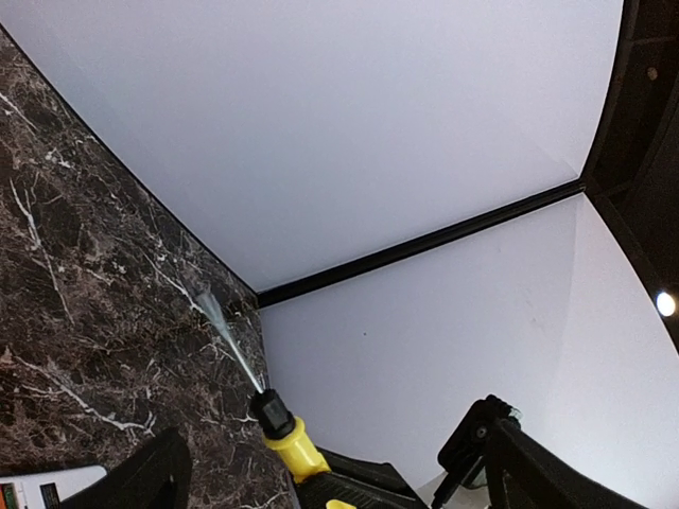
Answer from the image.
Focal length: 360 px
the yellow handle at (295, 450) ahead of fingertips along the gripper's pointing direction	0.03 meters.
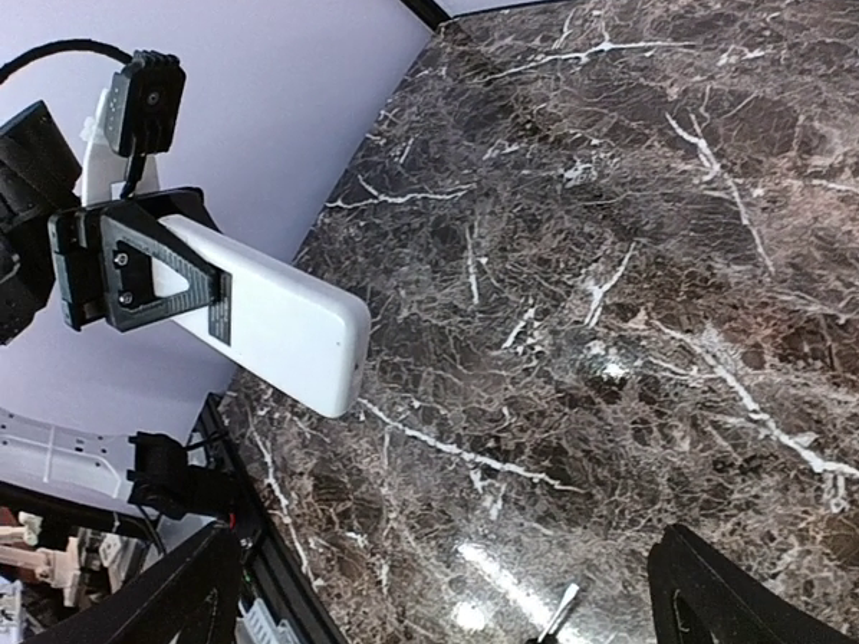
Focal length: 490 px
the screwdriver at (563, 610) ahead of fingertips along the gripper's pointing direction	0.10 meters.
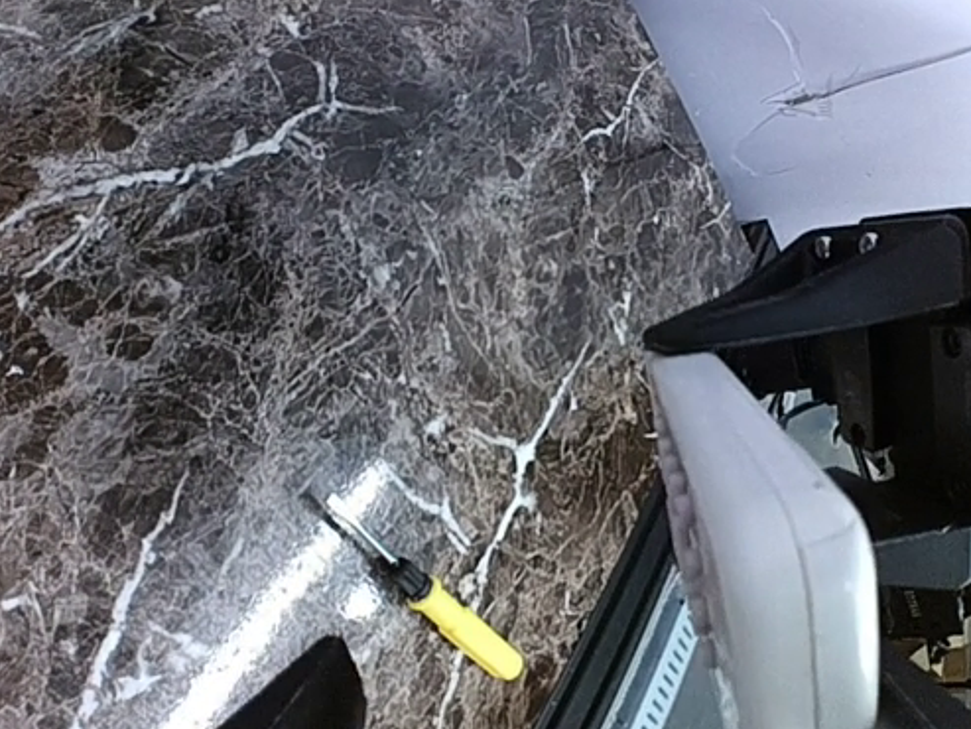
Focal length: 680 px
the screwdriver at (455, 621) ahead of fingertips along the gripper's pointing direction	0.15 meters.
